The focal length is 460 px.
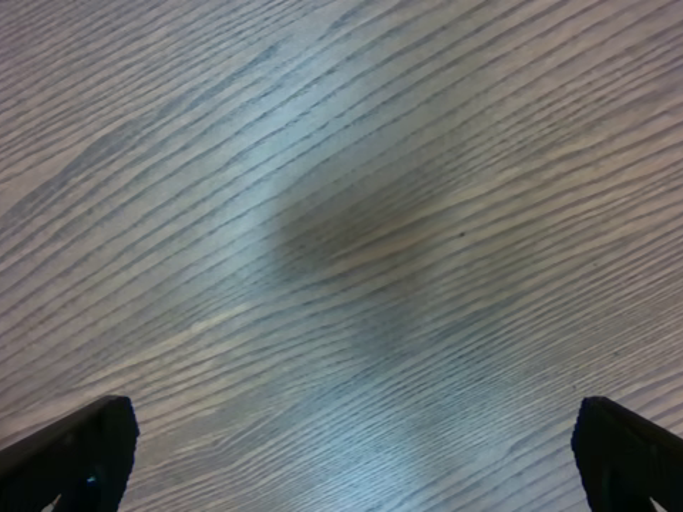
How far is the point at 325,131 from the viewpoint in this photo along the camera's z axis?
0.259 metres

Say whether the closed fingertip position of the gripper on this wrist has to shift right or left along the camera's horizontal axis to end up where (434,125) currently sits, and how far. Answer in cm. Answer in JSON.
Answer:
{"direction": "right", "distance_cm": 5.2}

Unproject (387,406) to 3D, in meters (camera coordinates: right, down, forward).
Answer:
(0.029, 0.095, 0.293)

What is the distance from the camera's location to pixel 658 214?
272 mm

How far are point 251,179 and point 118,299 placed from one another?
0.107 meters

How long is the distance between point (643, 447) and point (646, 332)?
0.260 meters

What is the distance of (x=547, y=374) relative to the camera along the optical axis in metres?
0.291

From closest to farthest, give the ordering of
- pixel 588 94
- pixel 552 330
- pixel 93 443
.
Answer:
pixel 93 443 < pixel 588 94 < pixel 552 330

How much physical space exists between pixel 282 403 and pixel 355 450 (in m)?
0.057

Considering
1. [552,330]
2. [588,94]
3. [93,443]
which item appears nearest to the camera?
[93,443]

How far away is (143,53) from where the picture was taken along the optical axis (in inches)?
9.81

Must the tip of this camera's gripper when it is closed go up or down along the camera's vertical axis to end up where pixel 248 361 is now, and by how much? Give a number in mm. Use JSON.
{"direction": "down", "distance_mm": 31}

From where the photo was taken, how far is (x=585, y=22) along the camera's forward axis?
0.250 meters

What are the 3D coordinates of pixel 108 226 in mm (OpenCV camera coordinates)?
(-134, -17, 267)

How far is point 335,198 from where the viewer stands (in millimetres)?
267

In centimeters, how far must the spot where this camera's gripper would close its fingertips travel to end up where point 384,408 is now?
21.0

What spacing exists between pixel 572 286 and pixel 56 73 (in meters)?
0.321

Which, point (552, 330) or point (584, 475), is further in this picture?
point (552, 330)

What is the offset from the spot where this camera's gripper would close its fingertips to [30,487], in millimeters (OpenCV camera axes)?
(-46, -1, -27)

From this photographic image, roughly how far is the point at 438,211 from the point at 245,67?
5.31 inches

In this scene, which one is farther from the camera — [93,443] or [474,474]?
[474,474]

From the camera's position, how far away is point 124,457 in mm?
94

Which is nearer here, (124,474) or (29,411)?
(124,474)

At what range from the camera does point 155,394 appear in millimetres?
288

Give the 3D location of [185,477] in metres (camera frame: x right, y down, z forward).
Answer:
(-0.101, 0.144, 0.300)

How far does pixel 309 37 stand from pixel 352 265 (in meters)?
0.129

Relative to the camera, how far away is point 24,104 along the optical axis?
0.253m
